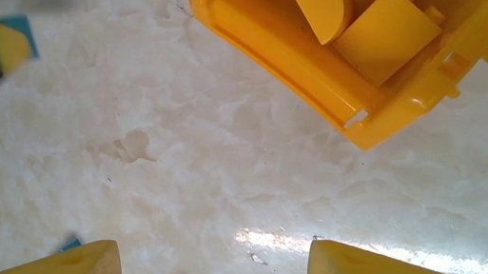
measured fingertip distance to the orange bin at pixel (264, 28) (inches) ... 4.8
